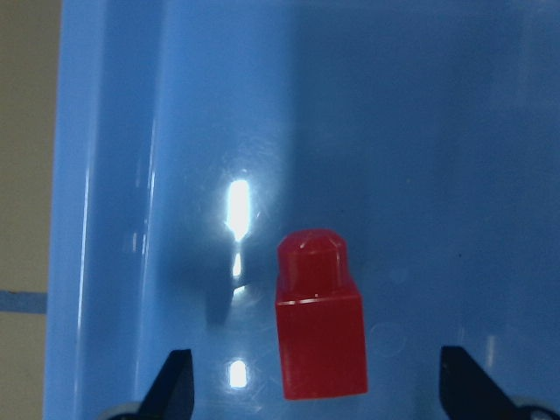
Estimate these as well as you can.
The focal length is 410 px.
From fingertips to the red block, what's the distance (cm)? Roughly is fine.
3 cm
